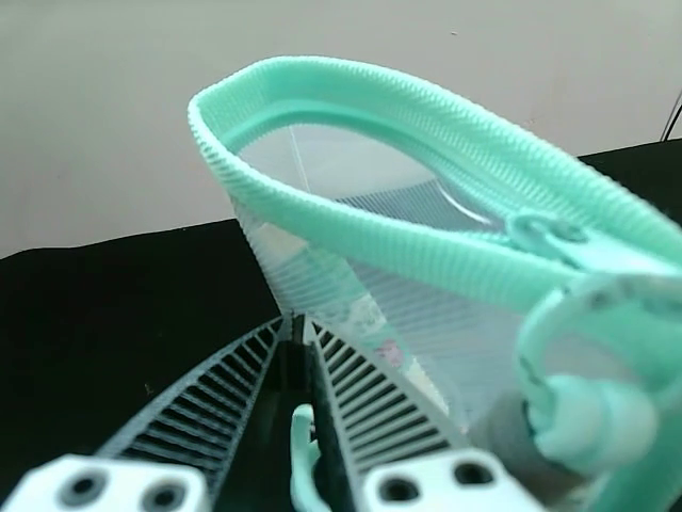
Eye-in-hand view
how far away is the surface at (465,478) from the camera in this shot
[A] 137 mm
[B] 76 mm
Answer: B
how far away is the surface at (236,477) from the camera in this shot
[A] 151 mm
[B] 87 mm
[C] 261 mm
Answer: B
how far away is the surface at (425,493) from the camera in this shot
[A] 71 mm
[B] 41 mm
Answer: A
how far away is the surface at (542,75) from the camera in this shot
[A] 513 mm
[B] 880 mm
Answer: A
how far away is the surface at (647,125) from the camera in this shot
[A] 360 mm
[B] 205 mm
[C] 1118 mm
[D] 635 mm
Answer: D
how far away is the surface at (602,94) from the camera in this shot
[A] 564 mm
[B] 1226 mm
Answer: A
What's the camera's distance to the surface at (645,111)?
[A] 297 mm
[B] 615 mm
Answer: B
Based on this photo, what's the distance between the surface at (647,125) and the surface at (602,94)?
[A] 123 mm
[B] 78 mm
Answer: A
